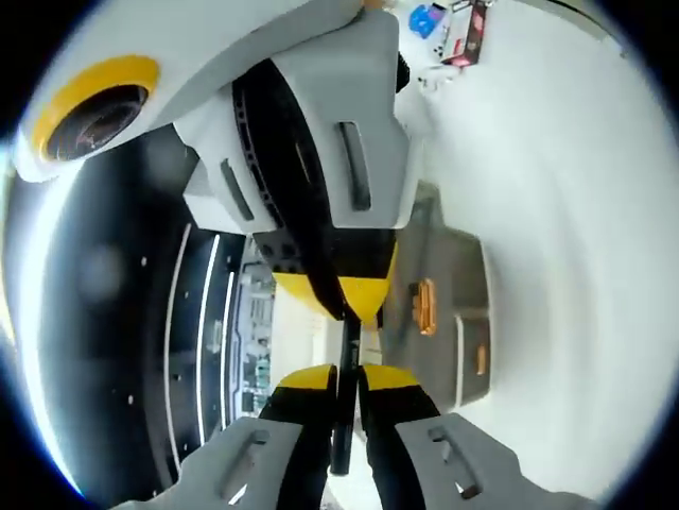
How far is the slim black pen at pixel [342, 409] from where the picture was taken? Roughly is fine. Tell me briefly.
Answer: 0.1 metres.
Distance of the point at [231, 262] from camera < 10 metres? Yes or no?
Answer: yes
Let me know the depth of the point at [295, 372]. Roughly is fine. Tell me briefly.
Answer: Maybe 0.1 metres.
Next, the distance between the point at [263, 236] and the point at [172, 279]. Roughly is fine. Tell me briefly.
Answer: approx 3.6 metres
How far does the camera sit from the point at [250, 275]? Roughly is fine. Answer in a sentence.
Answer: It's about 5.0 metres away.
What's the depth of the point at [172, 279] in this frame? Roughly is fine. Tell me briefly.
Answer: About 2.6 metres.
